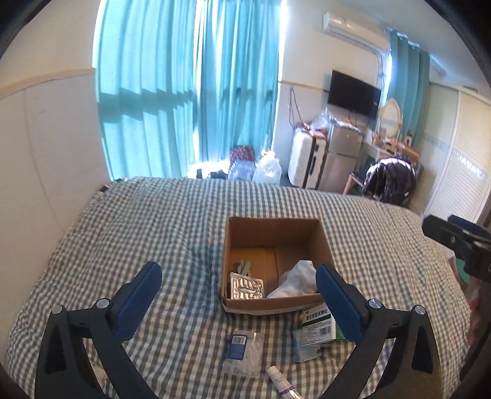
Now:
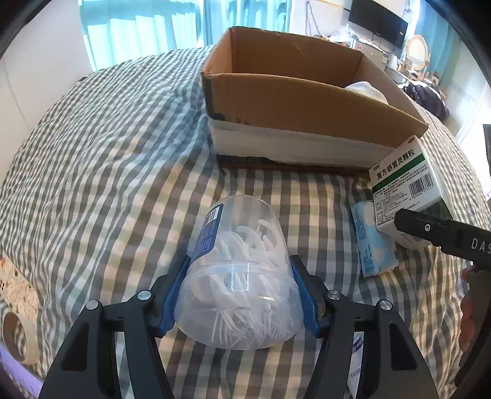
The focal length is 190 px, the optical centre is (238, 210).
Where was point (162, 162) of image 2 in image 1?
[201, 319]
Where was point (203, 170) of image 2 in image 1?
[220, 320]
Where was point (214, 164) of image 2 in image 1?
[224, 315]
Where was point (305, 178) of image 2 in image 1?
[269, 319]
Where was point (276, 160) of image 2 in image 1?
[253, 315]
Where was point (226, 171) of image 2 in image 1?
[229, 316]
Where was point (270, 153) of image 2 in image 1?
[251, 314]
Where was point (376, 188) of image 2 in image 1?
[305, 324]
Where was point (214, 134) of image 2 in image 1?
[225, 309]
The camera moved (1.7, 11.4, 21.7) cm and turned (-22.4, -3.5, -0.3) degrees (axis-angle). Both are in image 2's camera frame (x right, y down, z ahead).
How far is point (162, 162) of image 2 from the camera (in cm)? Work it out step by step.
Match in image 1: (201, 319)
Lens distortion: too large to triangulate
Estimated depth: about 15.9 cm
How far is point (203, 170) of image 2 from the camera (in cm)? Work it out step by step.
Match in image 1: (220, 320)
Lens distortion: too large to triangulate
Estimated depth: about 17.5 cm
